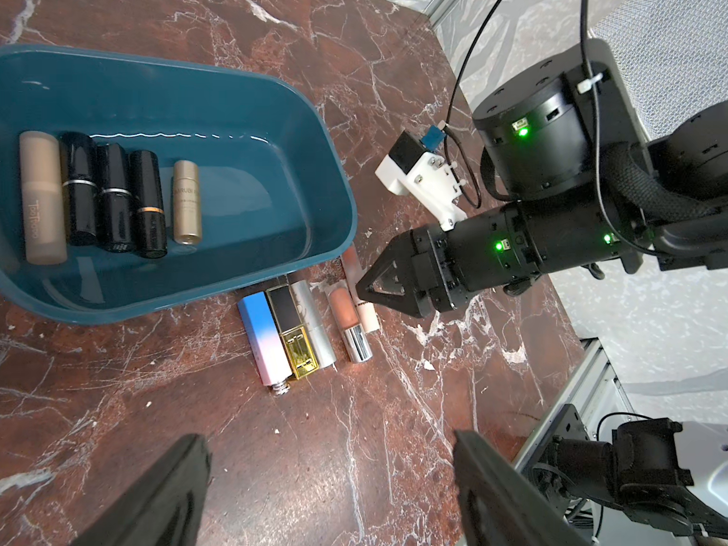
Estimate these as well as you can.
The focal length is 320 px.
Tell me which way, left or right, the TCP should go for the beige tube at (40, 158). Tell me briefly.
For the beige tube at (40, 158), it's left.
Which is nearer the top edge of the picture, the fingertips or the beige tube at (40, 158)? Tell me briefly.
The beige tube at (40, 158) is nearer the top of the picture than the fingertips.
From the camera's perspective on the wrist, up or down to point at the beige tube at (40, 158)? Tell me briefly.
Should be up.
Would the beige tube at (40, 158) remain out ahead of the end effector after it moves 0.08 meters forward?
yes
